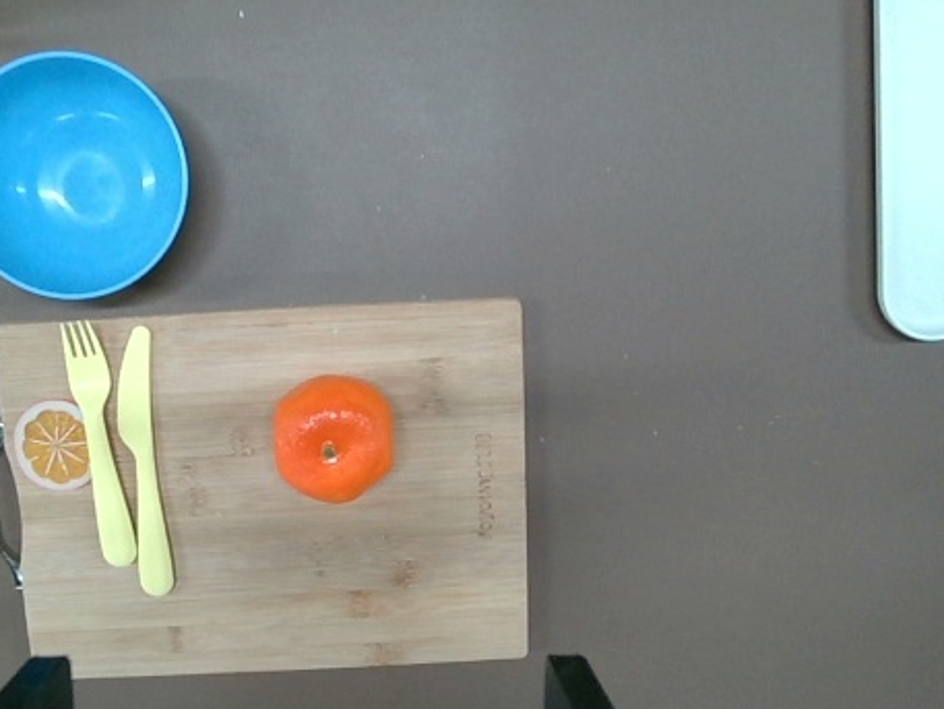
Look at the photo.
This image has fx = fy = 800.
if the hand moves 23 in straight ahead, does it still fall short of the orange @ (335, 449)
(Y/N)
N.
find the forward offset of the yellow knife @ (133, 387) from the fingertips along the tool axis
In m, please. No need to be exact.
About 0.34 m, forward only.
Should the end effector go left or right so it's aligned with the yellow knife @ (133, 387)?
Left!
